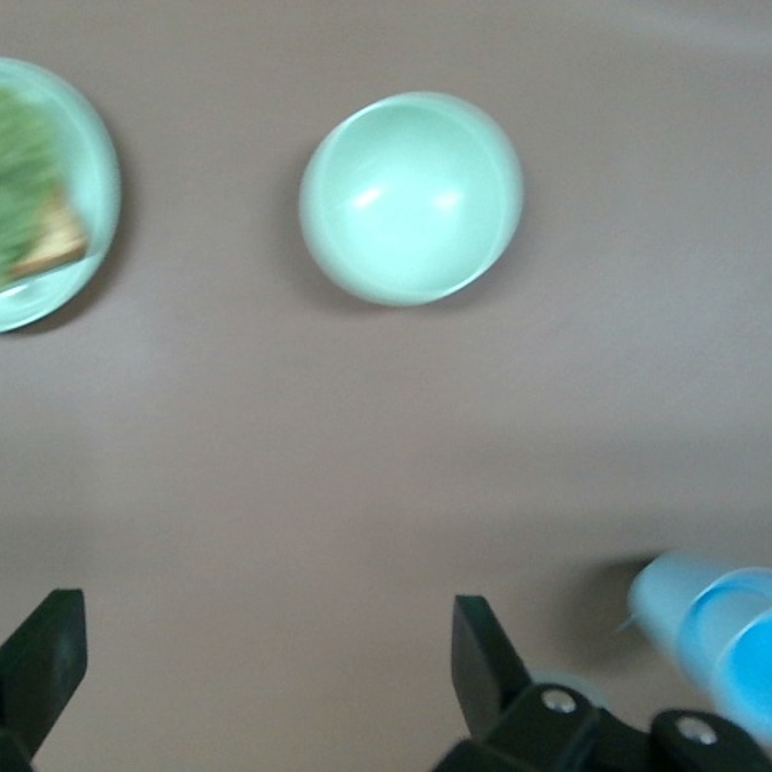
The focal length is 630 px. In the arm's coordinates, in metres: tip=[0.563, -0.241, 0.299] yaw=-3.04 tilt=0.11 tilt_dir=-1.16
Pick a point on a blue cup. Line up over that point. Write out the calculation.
Blue cup: at (739, 628)
Going straight down, the gripper lands at: (309, 481)
Gap right in the image ≈ 0.246 m
Gap up in the image ≈ -0.072 m
Image right, in the arm's axes = (cos(yaw), sin(yaw)) = (cos(-3.04), sin(-3.04)) = (-0.995, -0.101)
Image up, in the arm's axes = (-sin(yaw), cos(yaw)) = (0.101, -0.995)
Move = gap right · image right + gap up · image up = 0.246 · (-0.995, -0.101) + (-0.072) · (0.101, -0.995) = (-0.252, 0.047) m
Target = tip + move = (0.563, -0.241) + (-0.252, 0.047) = (0.311, -0.194) m
Length of the move = √((-0.252)² + 0.047²) = 0.256 m
Lined up before moving (within 0.02 m)? 0.256 ≥ 0.02, so no
